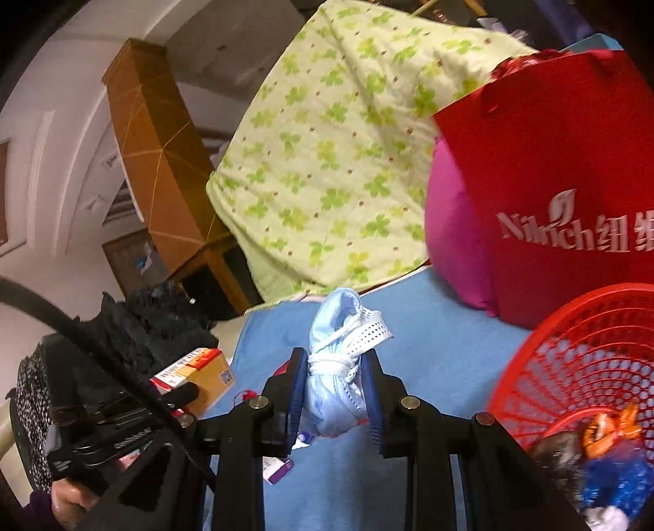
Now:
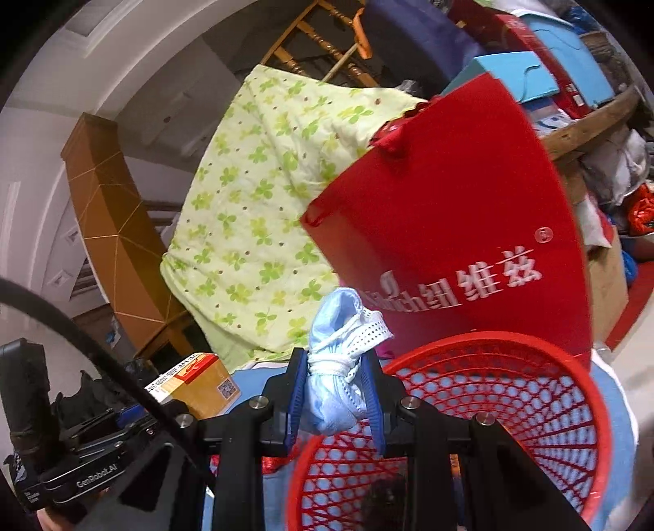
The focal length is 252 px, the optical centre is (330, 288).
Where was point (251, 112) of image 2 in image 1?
[326, 37]
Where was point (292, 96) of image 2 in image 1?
[378, 24]
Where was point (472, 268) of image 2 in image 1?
[648, 214]
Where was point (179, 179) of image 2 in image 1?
[231, 107]
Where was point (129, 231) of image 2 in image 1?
[175, 147]
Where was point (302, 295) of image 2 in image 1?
[366, 229]
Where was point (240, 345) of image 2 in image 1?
[286, 275]
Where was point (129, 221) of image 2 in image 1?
[177, 137]
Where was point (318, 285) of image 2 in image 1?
[387, 220]
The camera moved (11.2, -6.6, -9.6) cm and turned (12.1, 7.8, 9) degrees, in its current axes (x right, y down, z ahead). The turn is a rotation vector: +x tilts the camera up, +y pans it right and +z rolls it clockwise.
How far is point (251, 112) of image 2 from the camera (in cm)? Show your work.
Match in image 1: (326, 37)
Lens distortion: too large to triangulate
Depth ~ 106.1 cm
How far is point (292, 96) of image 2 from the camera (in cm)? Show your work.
Match in image 1: (378, 24)
Lens distortion: too large to triangulate
Depth ~ 86.3 cm
